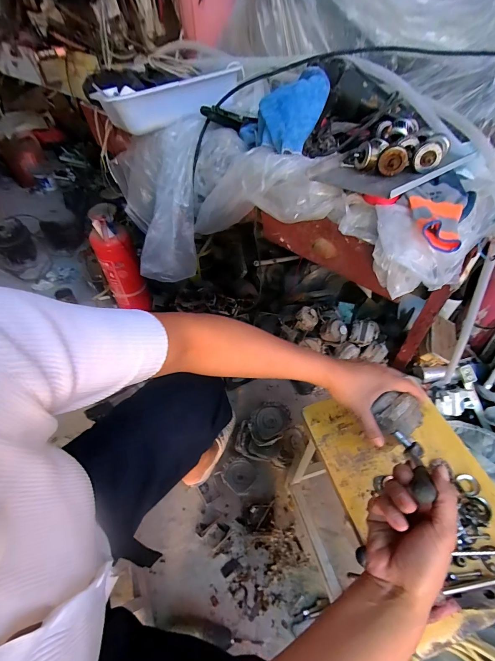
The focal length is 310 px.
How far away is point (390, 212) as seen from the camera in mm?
469

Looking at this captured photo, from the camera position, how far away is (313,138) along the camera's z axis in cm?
60.3

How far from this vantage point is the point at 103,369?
0.851 ft

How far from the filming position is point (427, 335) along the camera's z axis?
0.959 meters

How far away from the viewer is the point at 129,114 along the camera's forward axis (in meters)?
0.679

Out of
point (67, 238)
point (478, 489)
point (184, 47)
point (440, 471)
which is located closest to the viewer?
point (440, 471)

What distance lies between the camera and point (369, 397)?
16.74 inches

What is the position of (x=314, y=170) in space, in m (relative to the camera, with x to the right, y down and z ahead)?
(0.117, -0.275, 0.553)

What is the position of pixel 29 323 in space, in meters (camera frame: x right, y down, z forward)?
(-0.142, -0.004, 0.209)

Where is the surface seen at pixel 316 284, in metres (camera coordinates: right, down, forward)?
(0.284, -0.184, 1.276)

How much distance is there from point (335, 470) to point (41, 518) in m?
0.391

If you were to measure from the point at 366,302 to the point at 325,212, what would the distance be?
0.795 m

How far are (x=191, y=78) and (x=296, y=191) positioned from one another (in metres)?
0.374

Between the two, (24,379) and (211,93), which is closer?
(24,379)

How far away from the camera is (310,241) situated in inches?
24.85

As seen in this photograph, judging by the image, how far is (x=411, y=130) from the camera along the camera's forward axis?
0.548 meters

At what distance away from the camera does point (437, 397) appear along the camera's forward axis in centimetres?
90.3

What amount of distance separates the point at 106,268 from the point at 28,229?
0.748 meters

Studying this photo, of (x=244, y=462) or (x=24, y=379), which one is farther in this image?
(x=244, y=462)

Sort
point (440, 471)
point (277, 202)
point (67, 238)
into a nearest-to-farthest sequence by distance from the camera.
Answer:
1. point (440, 471)
2. point (277, 202)
3. point (67, 238)

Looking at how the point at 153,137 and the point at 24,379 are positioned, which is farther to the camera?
the point at 153,137

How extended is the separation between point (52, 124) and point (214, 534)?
234.7 cm

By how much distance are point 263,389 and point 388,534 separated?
79.2 centimetres
